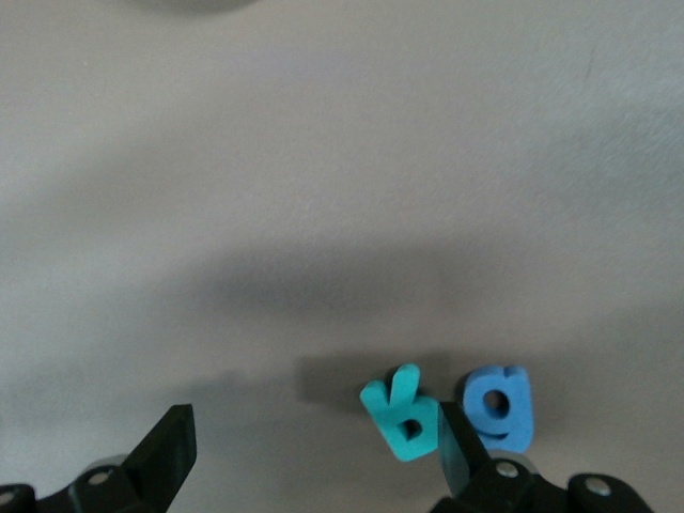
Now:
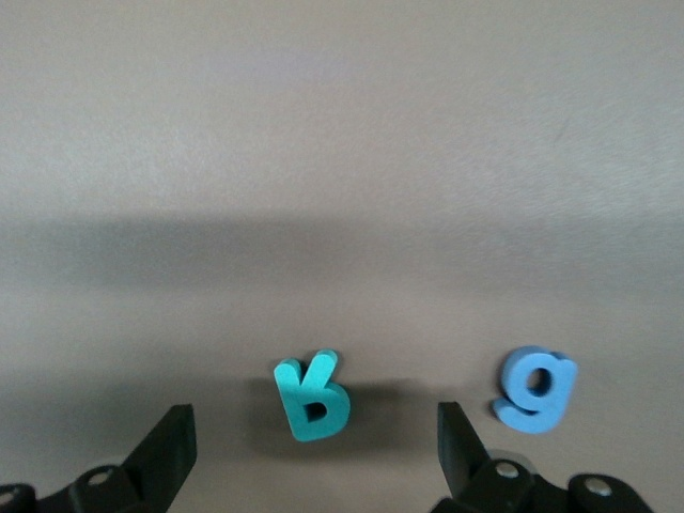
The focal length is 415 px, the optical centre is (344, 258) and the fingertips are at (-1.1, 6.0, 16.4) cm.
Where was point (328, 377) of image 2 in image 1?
[414, 392]
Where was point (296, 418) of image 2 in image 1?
[394, 438]
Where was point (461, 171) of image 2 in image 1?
[490, 147]
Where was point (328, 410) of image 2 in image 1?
[423, 426]
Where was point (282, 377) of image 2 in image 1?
[369, 400]
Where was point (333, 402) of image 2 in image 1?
[427, 416]
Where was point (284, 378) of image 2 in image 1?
[371, 401]
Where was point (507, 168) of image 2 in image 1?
[538, 127]
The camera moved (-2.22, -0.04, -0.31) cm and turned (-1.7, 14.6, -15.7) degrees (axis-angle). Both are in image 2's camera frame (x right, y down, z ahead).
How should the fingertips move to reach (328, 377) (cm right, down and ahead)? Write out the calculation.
In image 1: (414, 392)
Lens distortion: small
With the camera's turn undone = (414, 392) rotated by (1.7, -14.6, 15.7) degrees = (272, 378)
Parallax in x = 272 − 328 = -56 px
Pixels from centre = 272 − 344 = -72 px
Depth = (focal length × move right − pixels from centre × move ahead) ÷ parallax = (415 × (-2.22) − (-72) × (-0.31)) ÷ (-56) = (-921.3 − 22.32) ÷ (-56) = -943.62 ÷ (-56) = 16.9 cm
Right of the camera = (x − centre x) × depth ÷ focal length = (328 − 344) × 16.9 ÷ 415 = -0.7 cm
Down from the camera = (y − centre y) × depth ÷ focal length = (377 − 258) × 16.9 ÷ 415 = 4.8 cm
Offset = (right, down, depth) − fingertips = (-0.7, 4.8, 16.9) − (-1.1, 6.0, 16.4) = (0.4, -1.2, 0.5) cm
Would closing now pinch that exact spot? maybe
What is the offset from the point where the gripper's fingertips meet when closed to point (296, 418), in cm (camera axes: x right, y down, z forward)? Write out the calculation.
In image 1: (394, 438)
Lens distortion: small
With the camera's turn undone = (394, 438) rotated by (1.7, -14.6, 15.7) degrees = (240, 419)
Parallax in x = 240 − 296 = -56 px
Pixels from centre = 240 − 344 = -104 px
Depth = (focal length × move right − pixels from centre × move ahead) ÷ parallax = (415 × (-2.22) − (-104) × (-0.31)) ÷ (-56) = (-921.3 − 32.24) ÷ (-56) = -953.54 ÷ (-56) = 17.0 cm
Right of the camera = (x − centre x) × depth ÷ focal length = (296 − 344) × 17.0 ÷ 415 = -2.0 cm
Down from the camera = (y − centre y) × depth ÷ focal length = (418 − 258) × 17.0 ÷ 415 = 6.6 cm
Offset = (right, down, depth) − fingertips = (-2.0, 6.6, 17.0) − (-1.1, 6.0, 16.4) = (-0.9, 0.6, 0.6) cm
Would closing now pinch that exact spot? maybe
